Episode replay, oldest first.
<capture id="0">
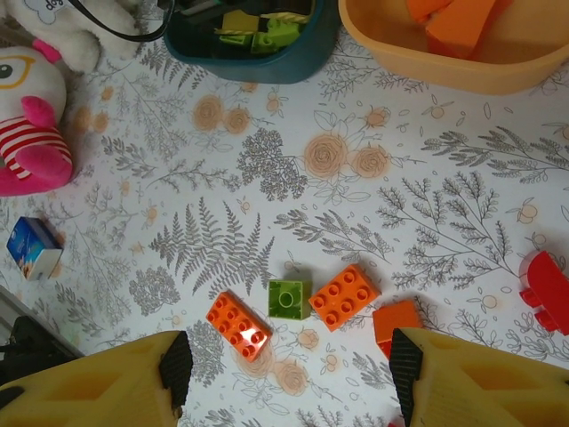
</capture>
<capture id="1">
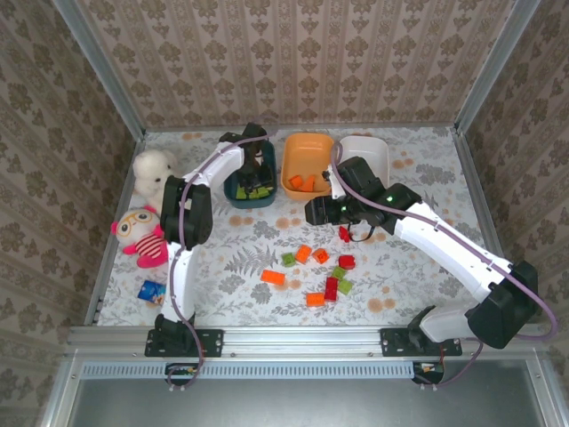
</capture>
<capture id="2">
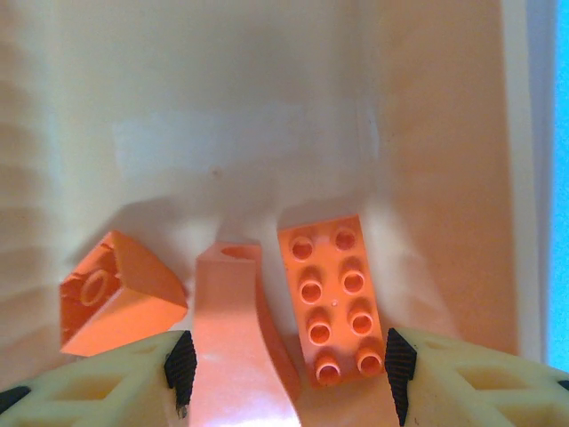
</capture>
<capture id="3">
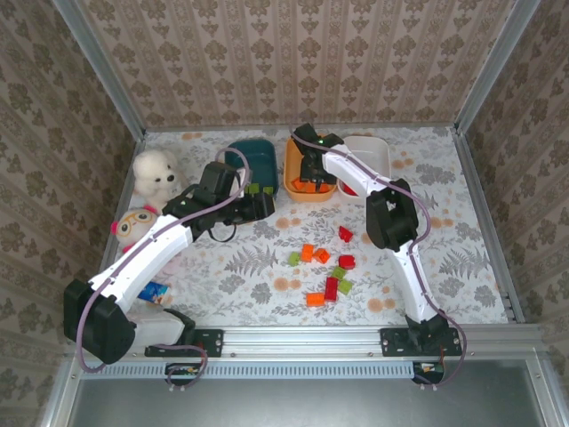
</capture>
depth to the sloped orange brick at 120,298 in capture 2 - 112 mm
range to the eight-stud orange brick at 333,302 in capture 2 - 130 mm
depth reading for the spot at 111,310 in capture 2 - 112 mm
